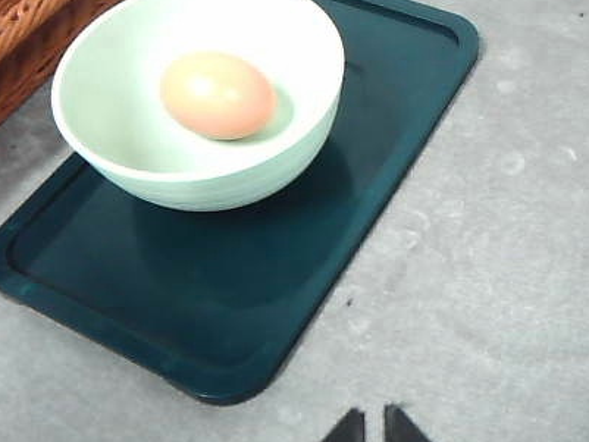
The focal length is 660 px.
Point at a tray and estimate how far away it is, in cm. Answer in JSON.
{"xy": [204, 297], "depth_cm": 31.2}
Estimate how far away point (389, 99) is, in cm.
37.1
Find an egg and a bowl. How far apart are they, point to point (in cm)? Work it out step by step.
Egg: pixel (215, 91), depth ≈ 32.7 cm
Bowl: pixel (110, 113), depth ≈ 32.8 cm
Offset in the image plane ≈ 5.2 cm
Depth offset = 32.8 - 32.7 = 0.1 cm
Distance = sqrt(offset in the image plane^2 + depth offset^2) = sqrt(5.2^2 + 0.1^2) = 5.2 cm
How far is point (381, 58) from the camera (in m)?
0.389
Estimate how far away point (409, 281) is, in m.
0.316
